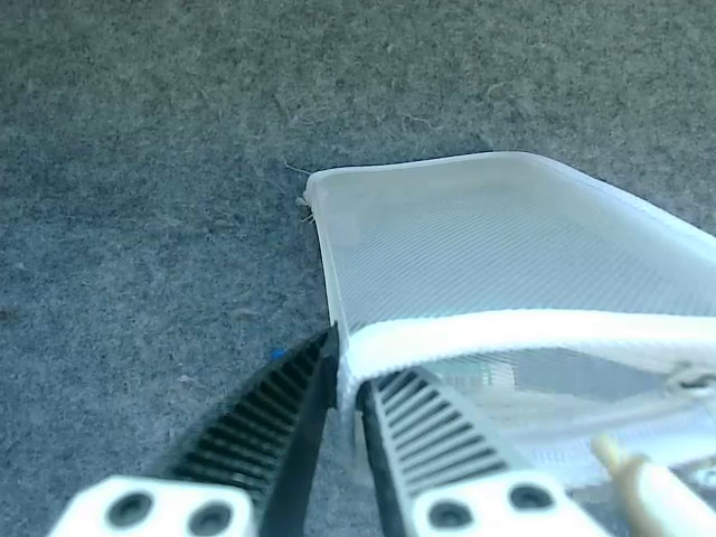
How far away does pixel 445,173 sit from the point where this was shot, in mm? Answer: Around 271 mm.
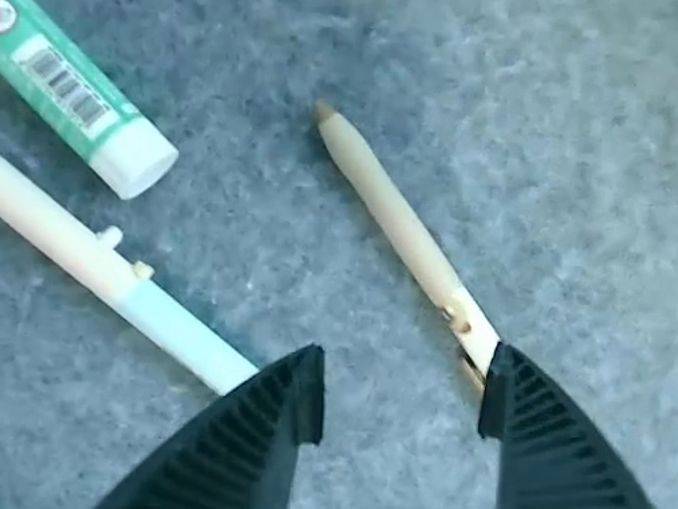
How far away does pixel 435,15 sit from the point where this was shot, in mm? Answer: Around 185 mm.
